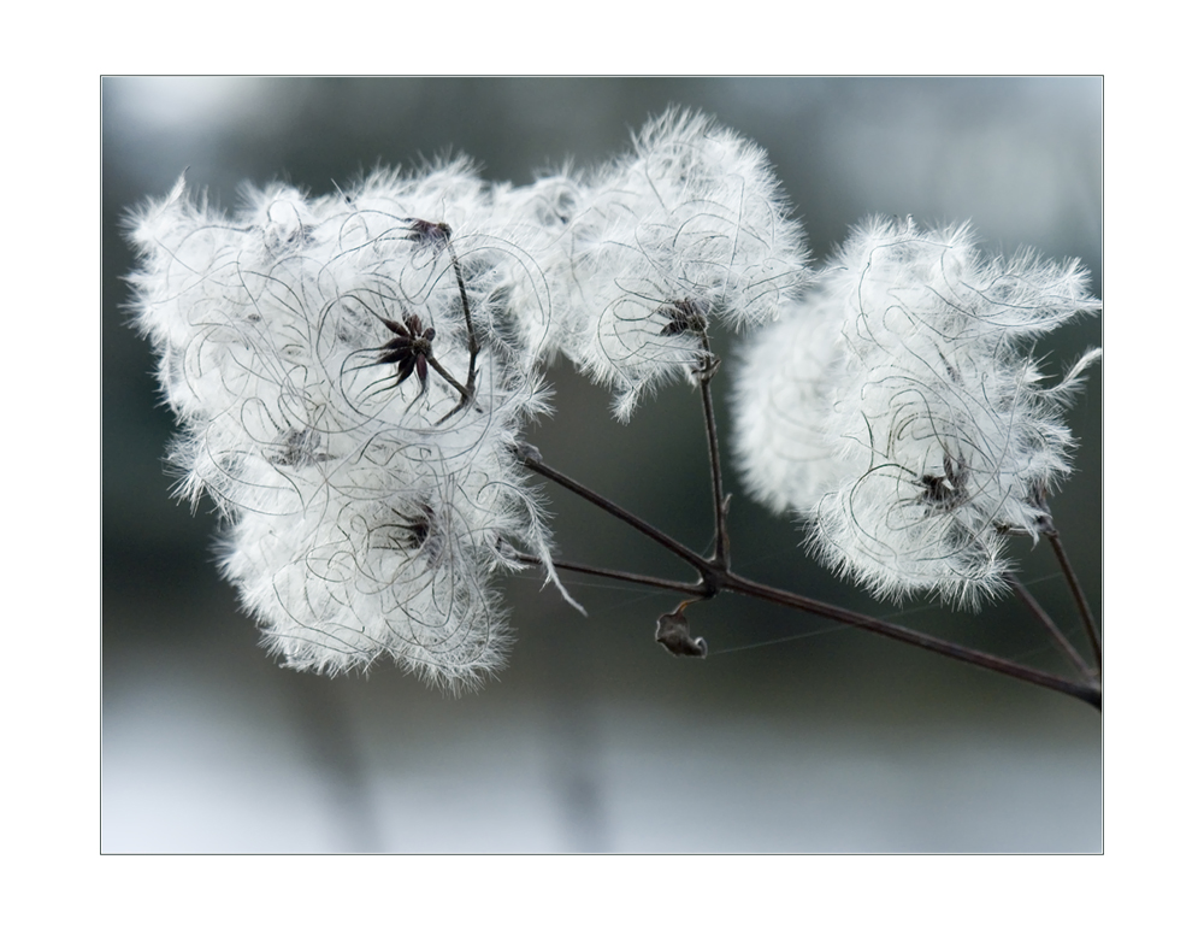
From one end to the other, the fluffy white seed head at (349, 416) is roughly 59 mm.
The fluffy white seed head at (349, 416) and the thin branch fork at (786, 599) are 55 mm apart.
